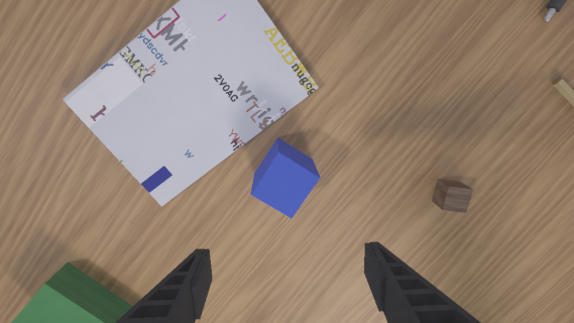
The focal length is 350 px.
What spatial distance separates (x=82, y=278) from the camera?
0.335 metres

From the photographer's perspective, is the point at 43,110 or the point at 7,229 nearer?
the point at 43,110

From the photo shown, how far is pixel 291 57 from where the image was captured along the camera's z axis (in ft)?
0.938

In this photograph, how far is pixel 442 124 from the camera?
31.7cm

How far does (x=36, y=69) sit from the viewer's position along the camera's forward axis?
0.957 ft

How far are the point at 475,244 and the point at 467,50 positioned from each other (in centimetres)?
18.7

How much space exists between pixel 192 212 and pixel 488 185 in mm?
282

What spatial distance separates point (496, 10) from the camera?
293 mm

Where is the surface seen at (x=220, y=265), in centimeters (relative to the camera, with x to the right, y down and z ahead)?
(-6.5, 10.2, 34.5)

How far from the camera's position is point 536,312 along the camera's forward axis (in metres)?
0.373

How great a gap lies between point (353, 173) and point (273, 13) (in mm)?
154

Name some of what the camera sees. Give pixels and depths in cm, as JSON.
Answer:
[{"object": "book", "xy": [192, 88], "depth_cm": 28.9}, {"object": "block", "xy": [284, 178], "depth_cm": 26.5}]

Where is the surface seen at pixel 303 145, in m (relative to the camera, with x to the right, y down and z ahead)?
(0.015, -0.014, 0.317)

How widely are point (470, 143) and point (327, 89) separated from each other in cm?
14.3

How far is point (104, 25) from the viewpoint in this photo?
0.285 metres

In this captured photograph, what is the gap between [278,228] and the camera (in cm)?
33.7

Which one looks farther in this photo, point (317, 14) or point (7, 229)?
point (7, 229)
